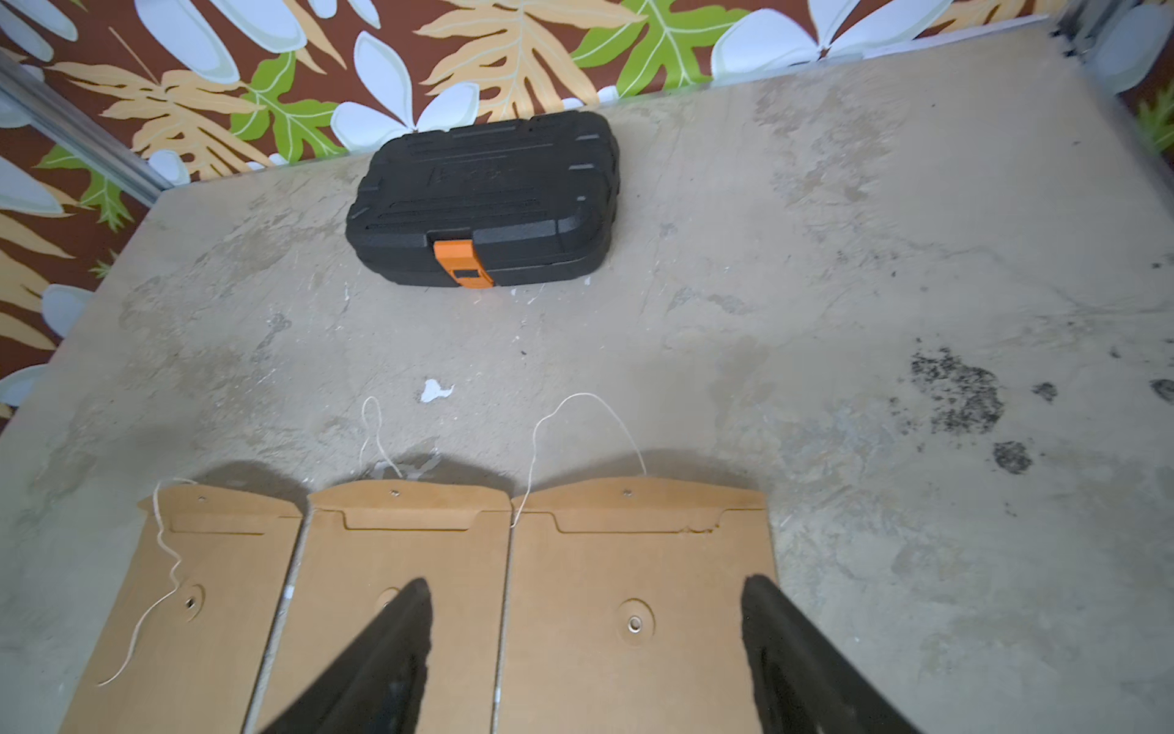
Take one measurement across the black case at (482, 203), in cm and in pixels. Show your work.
Physical span: about 14.7 cm
Edge pixels: (474, 126), (491, 277)
Span in the image = sqrt((491 - 474)^2 + (277 - 126)^2) = 152 px
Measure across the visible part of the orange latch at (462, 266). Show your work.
Physical span: about 5.0 cm
Edge pixels: (449, 240), (474, 288)
Span in the image = sqrt((474 - 449)^2 + (288 - 240)^2) = 54 px
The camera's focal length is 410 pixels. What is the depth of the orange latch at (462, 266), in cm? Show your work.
Depth = focal length * physical span / span in the image = 410 * 5.0 / 54 = 38.0 cm
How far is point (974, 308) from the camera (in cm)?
29.1
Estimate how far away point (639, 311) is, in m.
0.355
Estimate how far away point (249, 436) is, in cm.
39.6
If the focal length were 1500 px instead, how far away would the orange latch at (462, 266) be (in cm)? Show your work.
Depth = focal length * physical span / span in the image = 1500 * 5.0 / 54 = 138.9 cm
